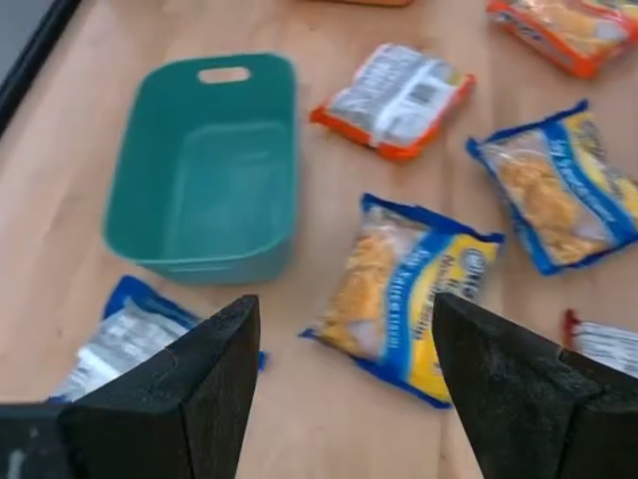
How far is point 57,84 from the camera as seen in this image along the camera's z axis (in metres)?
0.520

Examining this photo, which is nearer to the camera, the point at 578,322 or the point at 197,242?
the point at 578,322

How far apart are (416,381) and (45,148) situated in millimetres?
459

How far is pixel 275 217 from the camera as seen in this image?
399mm

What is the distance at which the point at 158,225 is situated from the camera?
394 millimetres

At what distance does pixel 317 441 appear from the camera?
309mm

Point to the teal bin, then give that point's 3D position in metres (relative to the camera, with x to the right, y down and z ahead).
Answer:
[206,166], at (-0.114, -0.073, 0.435)

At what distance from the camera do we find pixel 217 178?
42.7cm

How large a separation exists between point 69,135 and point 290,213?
0.314 metres

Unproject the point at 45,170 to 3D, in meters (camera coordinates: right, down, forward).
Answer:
(-0.296, -0.074, 0.457)

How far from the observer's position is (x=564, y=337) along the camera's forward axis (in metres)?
0.324

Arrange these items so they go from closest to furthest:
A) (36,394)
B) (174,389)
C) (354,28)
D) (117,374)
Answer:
(174,389) < (117,374) < (36,394) < (354,28)

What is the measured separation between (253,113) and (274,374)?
10.25 inches

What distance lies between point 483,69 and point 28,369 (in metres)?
0.524

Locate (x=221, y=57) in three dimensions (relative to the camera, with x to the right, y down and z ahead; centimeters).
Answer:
(-9.0, -16.7, 39.5)

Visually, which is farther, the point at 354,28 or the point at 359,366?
the point at 354,28

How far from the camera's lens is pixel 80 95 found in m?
0.507

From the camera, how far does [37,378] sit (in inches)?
13.78
